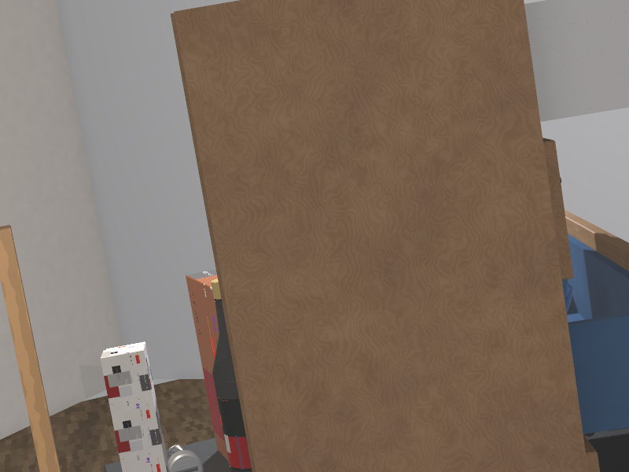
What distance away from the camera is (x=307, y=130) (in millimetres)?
724

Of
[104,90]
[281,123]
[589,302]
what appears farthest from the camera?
[104,90]

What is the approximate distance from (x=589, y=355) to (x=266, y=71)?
0.305m

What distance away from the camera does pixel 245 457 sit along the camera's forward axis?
1063 millimetres

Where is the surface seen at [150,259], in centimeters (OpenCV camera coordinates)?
(-85.9, 12.2, 556.7)

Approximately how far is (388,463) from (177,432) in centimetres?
403.8

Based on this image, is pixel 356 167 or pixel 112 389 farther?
pixel 112 389

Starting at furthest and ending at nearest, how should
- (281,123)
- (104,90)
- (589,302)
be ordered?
1. (104,90)
2. (589,302)
3. (281,123)

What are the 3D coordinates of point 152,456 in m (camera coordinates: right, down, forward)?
(-0.164, 0.222, 1.071)

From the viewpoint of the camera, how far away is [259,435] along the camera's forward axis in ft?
2.471

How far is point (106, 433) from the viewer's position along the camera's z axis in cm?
484.6

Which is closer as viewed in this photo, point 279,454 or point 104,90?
point 279,454

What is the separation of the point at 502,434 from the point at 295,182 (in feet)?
0.754

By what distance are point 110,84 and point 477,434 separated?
4954 mm

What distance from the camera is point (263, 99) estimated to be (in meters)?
0.722

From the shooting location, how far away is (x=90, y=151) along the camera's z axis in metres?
5.636

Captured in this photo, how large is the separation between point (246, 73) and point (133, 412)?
468 millimetres

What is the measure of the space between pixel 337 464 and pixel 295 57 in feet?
0.940

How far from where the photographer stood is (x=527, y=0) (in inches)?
168.55

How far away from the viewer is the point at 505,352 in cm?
74.1

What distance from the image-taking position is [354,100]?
0.720m

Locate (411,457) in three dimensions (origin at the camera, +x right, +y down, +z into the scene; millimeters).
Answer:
(69, 157, 753)

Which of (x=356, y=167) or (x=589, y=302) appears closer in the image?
(x=356, y=167)
